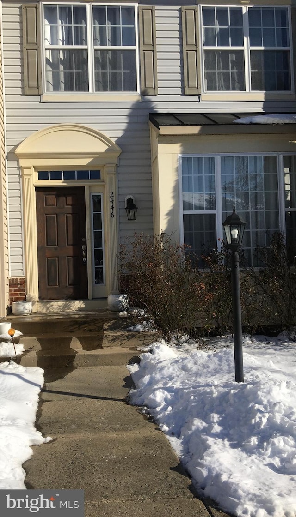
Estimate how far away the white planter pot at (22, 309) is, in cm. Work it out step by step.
Edges: (11, 308), (32, 308)
Physical span ≈ 34.9 cm
Apparent span = 32 - 11 = 21 px
Focal length ≈ 490 px
Depth = focal length · physical span / apparent span = 490 · 34.9 / 21 = 814.3 cm
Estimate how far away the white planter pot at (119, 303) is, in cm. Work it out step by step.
Edges: (107, 303), (129, 303)
Physical span ≈ 36.4 cm
Apparent span = 129 - 107 = 22 px
Depth = focal length · physical span / apparent span = 490 · 36.4 / 22 = 810.7 cm
